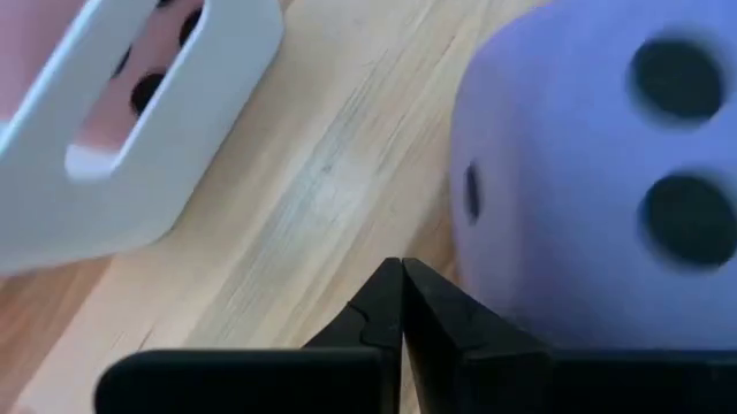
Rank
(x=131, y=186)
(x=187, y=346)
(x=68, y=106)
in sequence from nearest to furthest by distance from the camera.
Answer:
1. (x=68, y=106)
2. (x=131, y=186)
3. (x=187, y=346)

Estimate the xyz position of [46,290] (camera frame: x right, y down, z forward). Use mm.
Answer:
(-131, 32, 149)

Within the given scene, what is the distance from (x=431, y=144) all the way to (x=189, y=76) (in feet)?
0.29

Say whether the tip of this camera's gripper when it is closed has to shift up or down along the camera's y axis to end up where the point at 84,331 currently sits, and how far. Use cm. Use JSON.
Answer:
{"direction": "down", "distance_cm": 2.9}

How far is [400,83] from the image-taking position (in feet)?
0.50

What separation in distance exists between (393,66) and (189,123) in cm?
8.2

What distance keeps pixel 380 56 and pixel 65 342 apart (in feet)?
0.56

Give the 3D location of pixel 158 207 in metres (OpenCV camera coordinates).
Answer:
(-0.076, -0.001, 0.132)

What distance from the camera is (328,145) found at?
5.93 inches

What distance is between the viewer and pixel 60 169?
8.4cm

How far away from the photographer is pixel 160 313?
146mm

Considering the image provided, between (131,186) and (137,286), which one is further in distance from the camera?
(137,286)

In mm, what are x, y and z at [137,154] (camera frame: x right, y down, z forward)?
(-67, -16, 106)

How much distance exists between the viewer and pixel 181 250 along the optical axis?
14.9cm

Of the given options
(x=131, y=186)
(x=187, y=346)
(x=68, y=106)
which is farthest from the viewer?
(x=187, y=346)

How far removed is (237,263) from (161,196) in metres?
0.04

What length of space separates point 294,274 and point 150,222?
0.06m

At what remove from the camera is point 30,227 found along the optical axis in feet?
0.28

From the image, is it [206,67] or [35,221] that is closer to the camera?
[35,221]

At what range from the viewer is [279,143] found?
0.15 metres

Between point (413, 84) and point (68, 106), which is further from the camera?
point (413, 84)

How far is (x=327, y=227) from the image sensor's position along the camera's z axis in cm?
14.7

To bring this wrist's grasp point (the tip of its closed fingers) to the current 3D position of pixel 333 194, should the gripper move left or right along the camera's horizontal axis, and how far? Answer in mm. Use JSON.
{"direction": "left", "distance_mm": 25}

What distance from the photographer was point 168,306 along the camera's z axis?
0.15m

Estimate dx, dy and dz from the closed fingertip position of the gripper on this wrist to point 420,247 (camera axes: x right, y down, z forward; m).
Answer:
(0.009, -0.005, 0.035)

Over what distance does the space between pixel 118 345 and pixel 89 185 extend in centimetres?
8.3

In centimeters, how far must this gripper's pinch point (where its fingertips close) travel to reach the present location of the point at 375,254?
3.7
